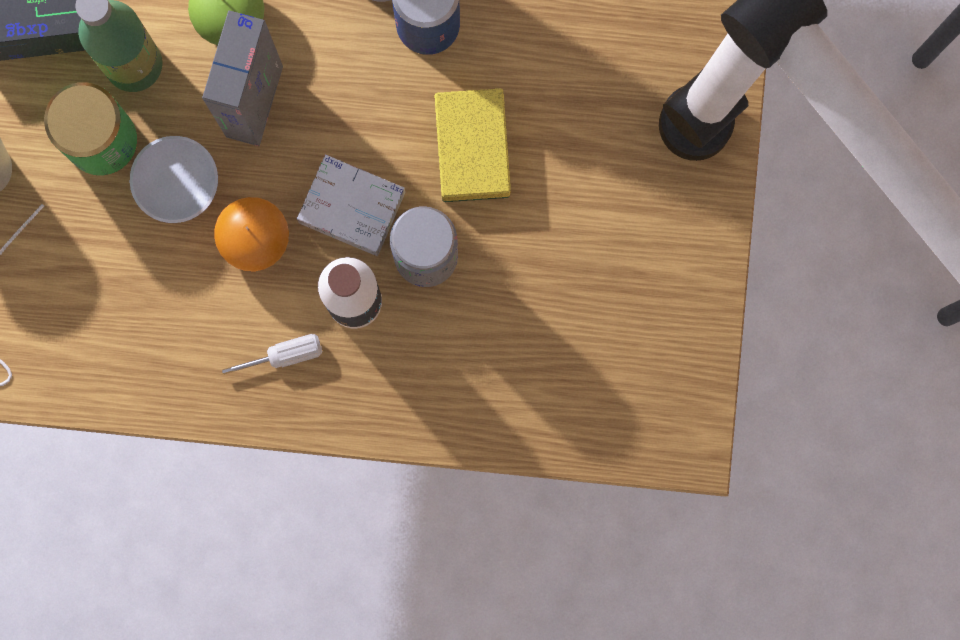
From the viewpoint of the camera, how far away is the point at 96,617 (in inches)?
114.31

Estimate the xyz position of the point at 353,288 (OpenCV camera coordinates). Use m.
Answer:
(-0.117, -0.029, 1.899)

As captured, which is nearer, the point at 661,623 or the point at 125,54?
the point at 125,54

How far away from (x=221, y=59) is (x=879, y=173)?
2.095ft

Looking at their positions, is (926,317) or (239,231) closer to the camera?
(239,231)

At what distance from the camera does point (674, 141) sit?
2.060 m

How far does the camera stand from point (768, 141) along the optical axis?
298.0cm

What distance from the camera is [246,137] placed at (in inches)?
80.96

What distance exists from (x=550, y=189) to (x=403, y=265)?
20.8 centimetres

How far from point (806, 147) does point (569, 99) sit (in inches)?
37.84

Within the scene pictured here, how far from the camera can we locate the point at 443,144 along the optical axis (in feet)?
6.757

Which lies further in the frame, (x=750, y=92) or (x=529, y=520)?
(x=529, y=520)

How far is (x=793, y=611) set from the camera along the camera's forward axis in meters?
2.909

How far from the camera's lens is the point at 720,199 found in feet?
6.852

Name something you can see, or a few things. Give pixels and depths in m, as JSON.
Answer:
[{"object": "bottle", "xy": [350, 292], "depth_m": 1.898}, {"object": "can", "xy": [90, 128], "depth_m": 1.981}]

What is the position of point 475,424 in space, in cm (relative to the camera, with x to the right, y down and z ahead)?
(-0.5, 10.5, 206.3)

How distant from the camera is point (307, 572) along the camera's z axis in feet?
9.553

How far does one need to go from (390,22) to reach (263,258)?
0.286 m
